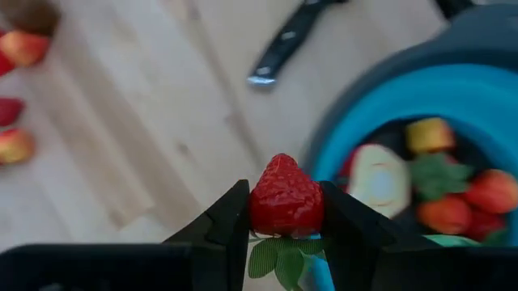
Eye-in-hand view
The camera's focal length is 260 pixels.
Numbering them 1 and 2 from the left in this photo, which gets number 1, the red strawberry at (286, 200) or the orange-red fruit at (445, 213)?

The red strawberry.

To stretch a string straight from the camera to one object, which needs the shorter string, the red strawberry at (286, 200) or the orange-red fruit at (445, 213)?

The red strawberry.

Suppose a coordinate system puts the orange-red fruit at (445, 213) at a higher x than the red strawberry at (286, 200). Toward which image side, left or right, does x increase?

Right.

